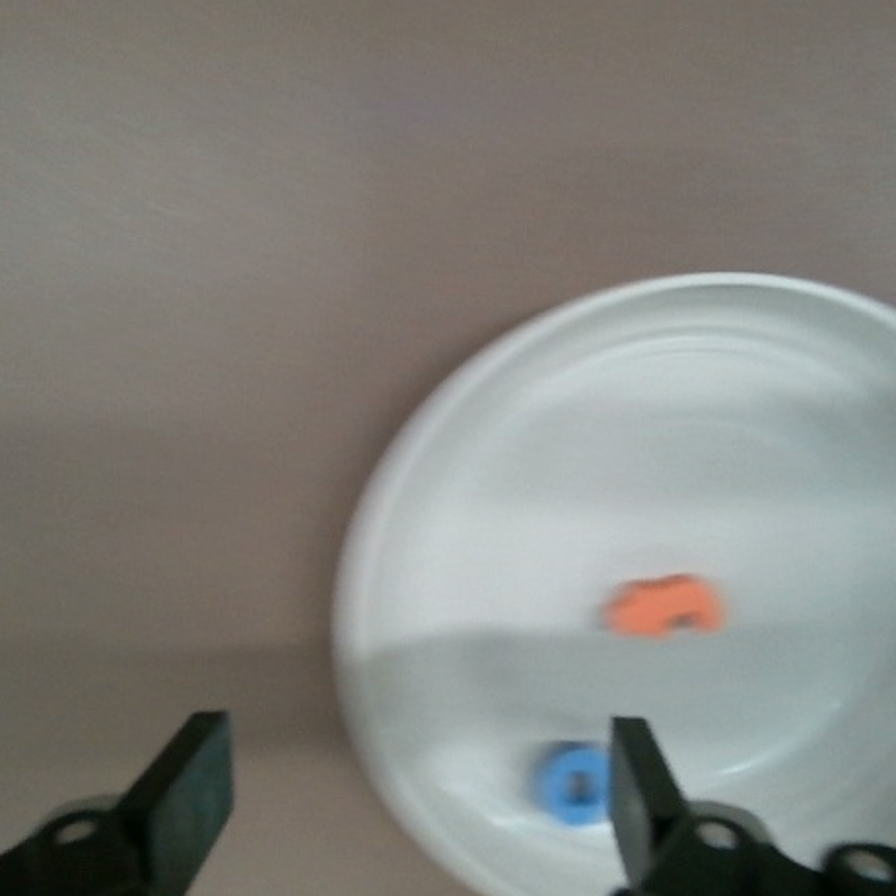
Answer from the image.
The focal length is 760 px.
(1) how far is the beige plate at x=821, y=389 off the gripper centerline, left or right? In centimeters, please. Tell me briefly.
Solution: Maybe 10.8 cm right.
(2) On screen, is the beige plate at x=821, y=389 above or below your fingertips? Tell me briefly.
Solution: In the photo, the beige plate at x=821, y=389 is above the fingertips.
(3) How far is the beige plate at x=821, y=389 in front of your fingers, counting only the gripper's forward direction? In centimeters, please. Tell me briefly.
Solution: Still 5.3 cm.
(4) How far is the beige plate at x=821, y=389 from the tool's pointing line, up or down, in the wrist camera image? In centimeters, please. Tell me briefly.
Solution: Nudge it 7.6 cm up.
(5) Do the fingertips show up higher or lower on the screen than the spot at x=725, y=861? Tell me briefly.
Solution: The fingertips are higher in the image.
